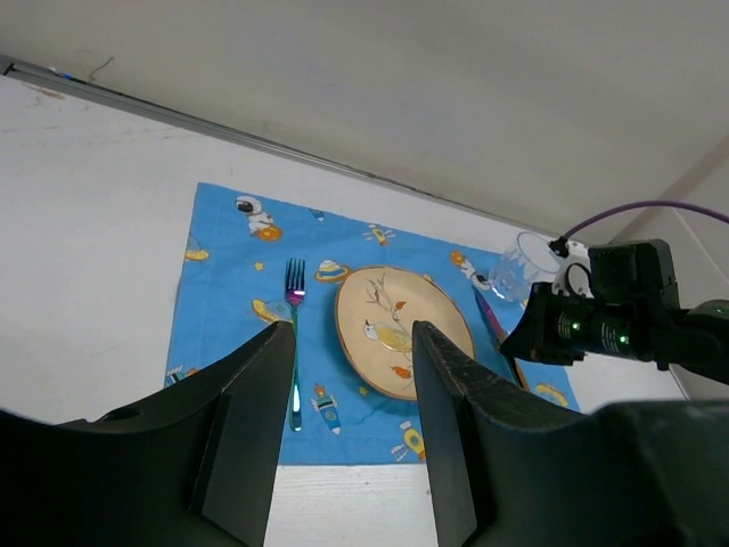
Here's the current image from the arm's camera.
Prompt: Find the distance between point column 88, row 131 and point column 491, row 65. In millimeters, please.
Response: I'd say 569 mm.

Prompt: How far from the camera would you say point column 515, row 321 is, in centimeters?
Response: Somewhere near 69.8 cm.

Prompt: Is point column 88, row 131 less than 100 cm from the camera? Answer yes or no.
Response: Yes

